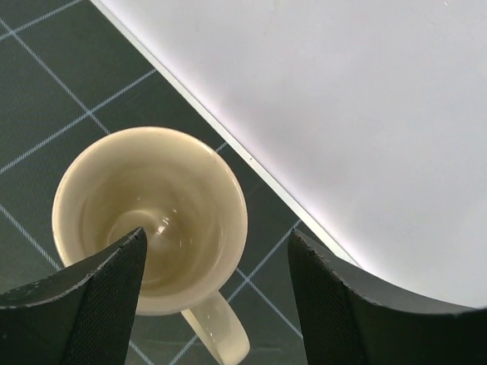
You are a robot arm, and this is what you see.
Prompt: Are my finger tips less than 8.4cm off from the handle at [213, 319]?
A: No B: Yes
Response: B

Prompt: Tell me how much farther the gripper must advance to line up with the mug at [155, 179].
A: 6cm B: 11cm
Response: A

Prompt: Does the extended centerline of the gripper come within 2cm of the mug at [155, 179]?
A: Yes B: No
Response: B

